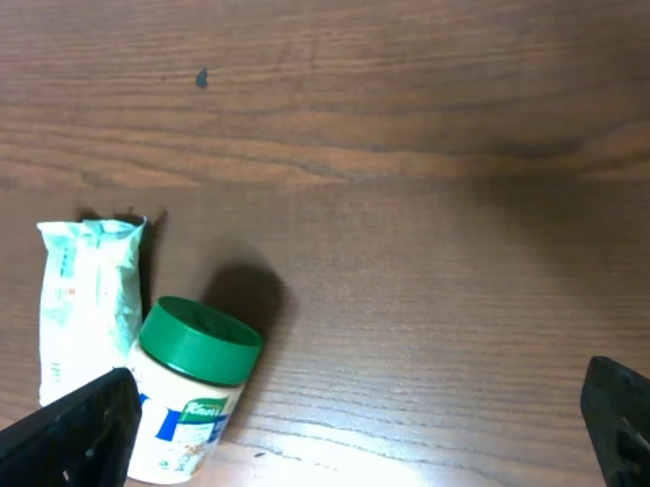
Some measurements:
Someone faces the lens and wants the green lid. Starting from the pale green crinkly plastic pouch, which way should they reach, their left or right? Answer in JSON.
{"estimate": "left"}
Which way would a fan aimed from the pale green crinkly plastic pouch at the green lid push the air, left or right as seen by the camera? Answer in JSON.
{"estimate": "right"}
